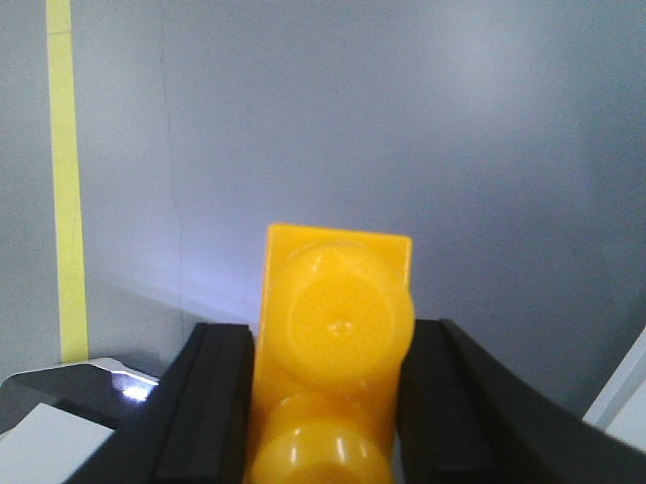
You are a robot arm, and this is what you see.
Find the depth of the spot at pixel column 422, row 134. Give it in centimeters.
Approximately 109.5 centimeters.
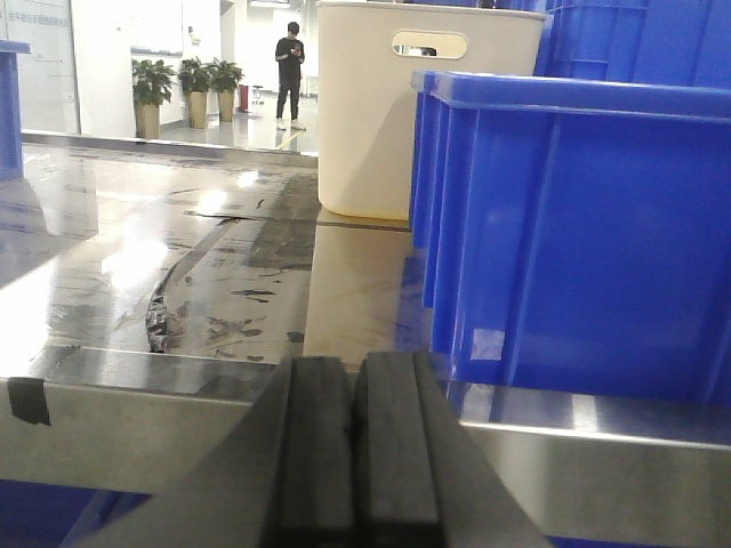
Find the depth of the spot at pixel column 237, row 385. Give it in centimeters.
Approximately 27.1 centimeters.
